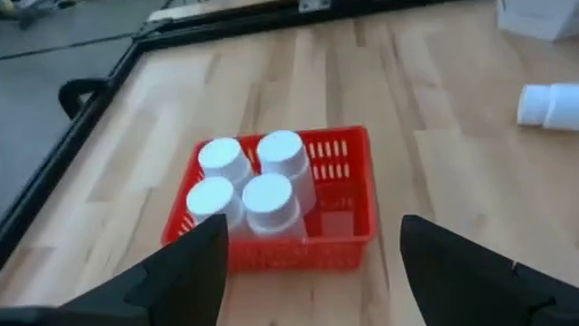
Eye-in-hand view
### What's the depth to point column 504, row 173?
32.9 cm

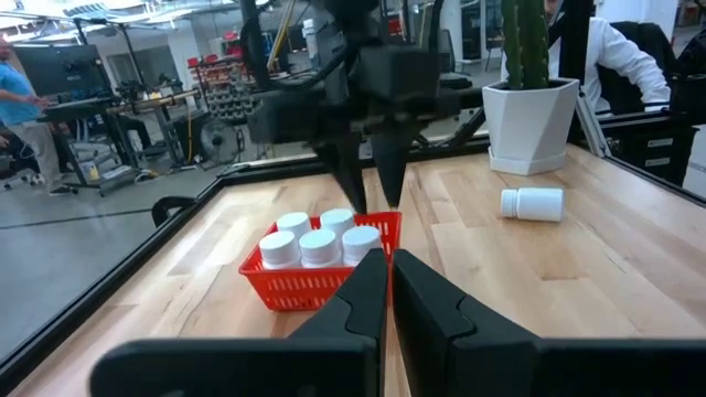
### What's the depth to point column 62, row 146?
316.3 cm

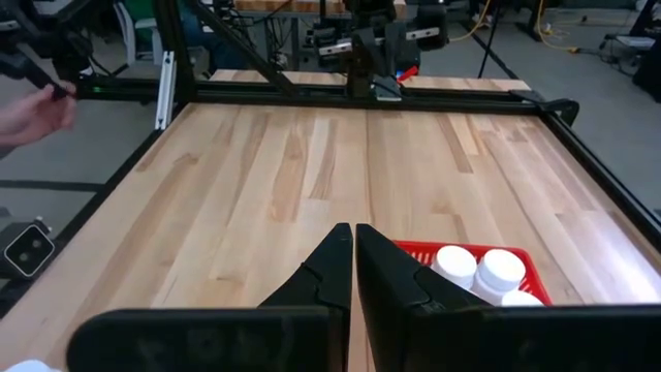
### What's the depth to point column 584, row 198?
48.1 cm

